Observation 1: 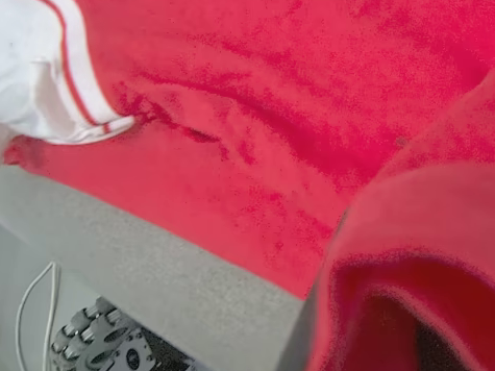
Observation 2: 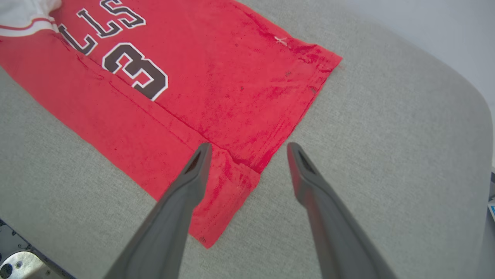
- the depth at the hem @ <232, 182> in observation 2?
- It's about 19.5 cm away.
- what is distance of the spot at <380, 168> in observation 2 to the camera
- Roughly 22.4 cm from the viewpoint.
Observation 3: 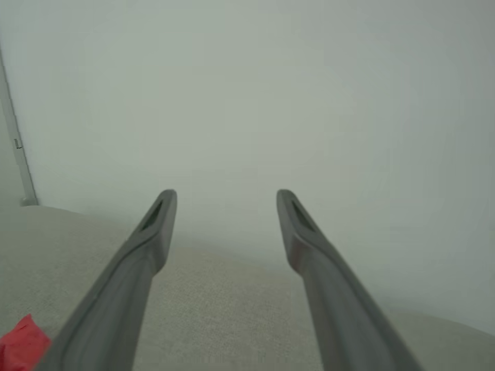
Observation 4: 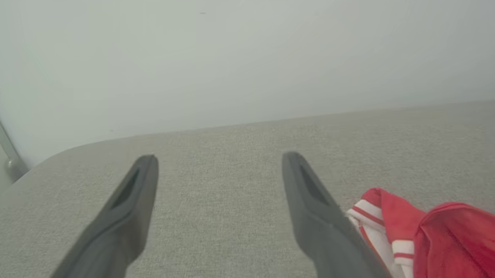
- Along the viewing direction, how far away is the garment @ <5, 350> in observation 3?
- Somewhere near 23.7 cm.
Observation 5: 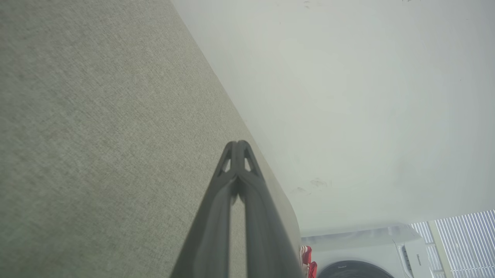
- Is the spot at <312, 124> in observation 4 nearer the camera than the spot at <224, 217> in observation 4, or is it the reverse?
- The spot at <224, 217> in observation 4.
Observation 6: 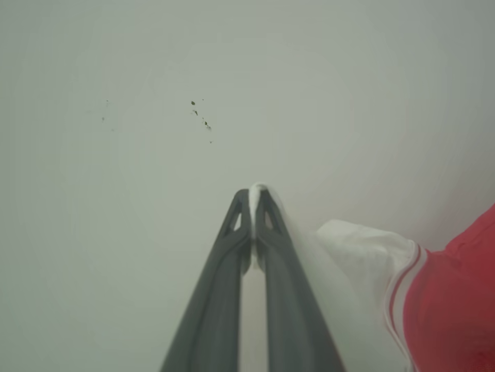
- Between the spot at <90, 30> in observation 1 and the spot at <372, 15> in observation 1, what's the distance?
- About 16.2 cm, straight-line.
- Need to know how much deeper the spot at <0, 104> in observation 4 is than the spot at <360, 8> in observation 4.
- Roughly 14.2 cm farther from the camera.
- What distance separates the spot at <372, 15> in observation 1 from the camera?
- Its depth is about 18.8 cm.
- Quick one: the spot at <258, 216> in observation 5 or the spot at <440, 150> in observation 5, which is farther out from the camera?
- The spot at <440, 150> in observation 5, I'd say.
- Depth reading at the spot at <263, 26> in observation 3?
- Roughly 50.0 cm.
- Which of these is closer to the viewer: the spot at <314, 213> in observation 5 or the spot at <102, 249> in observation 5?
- Pretty sure it's the spot at <102, 249> in observation 5.
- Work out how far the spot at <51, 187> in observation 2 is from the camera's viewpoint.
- Depth: 19.1 cm.
